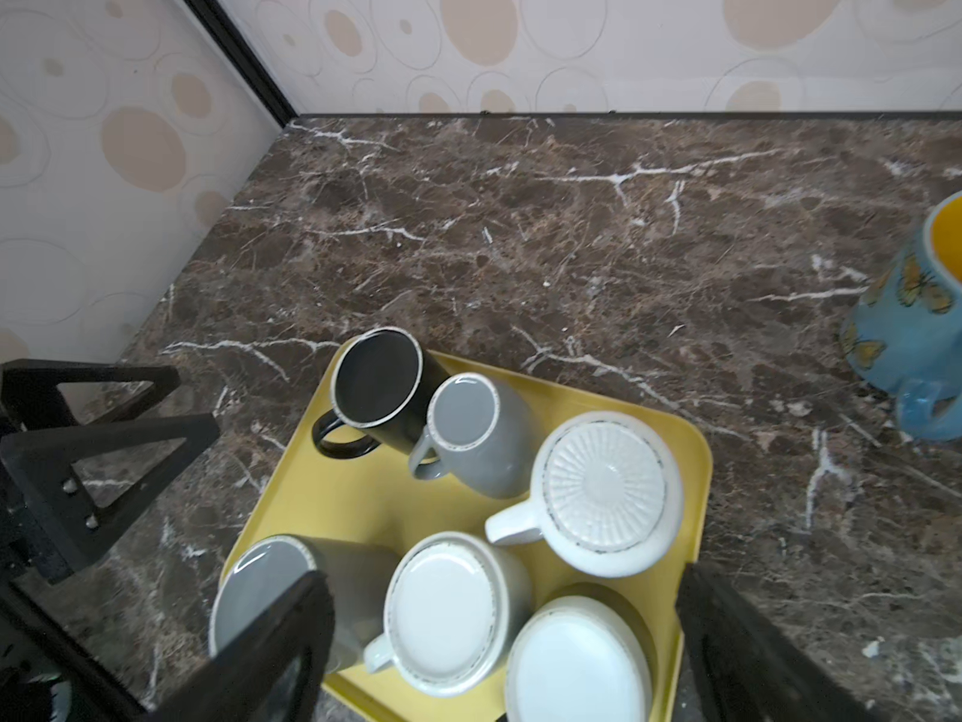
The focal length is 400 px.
To shrink the gap between the blue butterfly mug at (x=961, y=313) and the white ribbed mug at (x=606, y=488), which way in the picture should the blue butterfly mug at (x=961, y=313) be slid, left or right?
Left
Does moving the blue butterfly mug at (x=961, y=313) a short way to the right in the image take it farther from the white ribbed mug at (x=606, y=488)?
Yes
